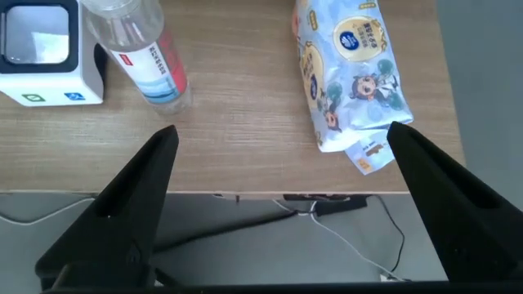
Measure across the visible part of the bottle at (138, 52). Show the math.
True size ≈ 4.9 cm
Opposite edges: (116, 61), (172, 40)
Size in the image = √((172 − 116)² + (61 − 40)²) = 60 px
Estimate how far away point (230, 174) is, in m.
0.345
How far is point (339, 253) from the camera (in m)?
1.099
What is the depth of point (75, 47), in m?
0.289
